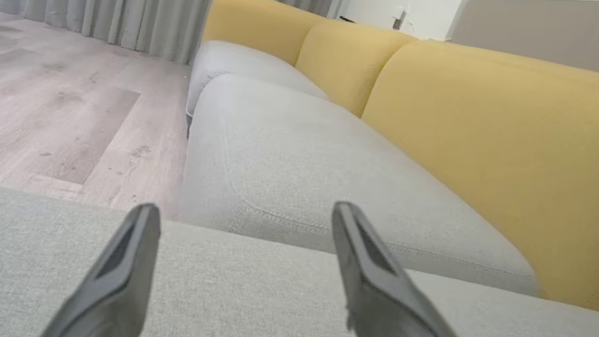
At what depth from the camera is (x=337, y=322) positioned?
33.6 cm

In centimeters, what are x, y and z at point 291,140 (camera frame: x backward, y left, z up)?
(-88.8, 1.8, 5.6)

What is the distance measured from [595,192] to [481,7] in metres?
1.25

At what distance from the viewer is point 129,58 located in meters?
3.03

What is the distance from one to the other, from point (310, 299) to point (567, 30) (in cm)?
137.9

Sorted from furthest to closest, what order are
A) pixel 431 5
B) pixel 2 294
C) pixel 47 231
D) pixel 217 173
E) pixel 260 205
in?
pixel 431 5 > pixel 217 173 > pixel 260 205 > pixel 47 231 > pixel 2 294

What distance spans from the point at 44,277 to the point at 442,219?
640mm

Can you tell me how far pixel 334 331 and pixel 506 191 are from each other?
0.75 metres

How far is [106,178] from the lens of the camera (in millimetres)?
1239

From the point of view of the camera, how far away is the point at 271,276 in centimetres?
37.0

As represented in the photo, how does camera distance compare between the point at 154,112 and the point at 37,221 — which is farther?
the point at 154,112

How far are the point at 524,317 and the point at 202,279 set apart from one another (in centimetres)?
34.8

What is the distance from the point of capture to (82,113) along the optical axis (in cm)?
168.5

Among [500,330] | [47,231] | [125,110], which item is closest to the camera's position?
[47,231]

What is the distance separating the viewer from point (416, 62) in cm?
150.0

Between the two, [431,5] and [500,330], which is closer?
[500,330]

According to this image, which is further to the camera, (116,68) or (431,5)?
(116,68)

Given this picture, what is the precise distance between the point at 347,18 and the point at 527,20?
1.82m

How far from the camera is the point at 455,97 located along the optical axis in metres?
1.23

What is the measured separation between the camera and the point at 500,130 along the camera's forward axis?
1.03 m

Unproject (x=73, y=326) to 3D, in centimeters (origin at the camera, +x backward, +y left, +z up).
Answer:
(-6.5, 3.6, -2.5)

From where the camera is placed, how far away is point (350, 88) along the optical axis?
1881mm

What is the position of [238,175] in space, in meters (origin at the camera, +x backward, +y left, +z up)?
(-0.689, 0.098, -0.011)
